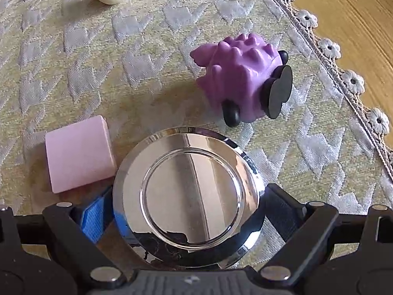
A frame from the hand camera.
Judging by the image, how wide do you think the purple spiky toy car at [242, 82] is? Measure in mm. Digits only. 55
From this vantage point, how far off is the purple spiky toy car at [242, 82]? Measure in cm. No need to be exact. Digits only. 15
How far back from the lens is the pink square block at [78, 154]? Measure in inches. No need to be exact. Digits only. 7
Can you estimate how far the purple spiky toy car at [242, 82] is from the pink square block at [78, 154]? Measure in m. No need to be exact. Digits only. 0.11
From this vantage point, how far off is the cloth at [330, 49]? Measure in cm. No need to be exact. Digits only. 21
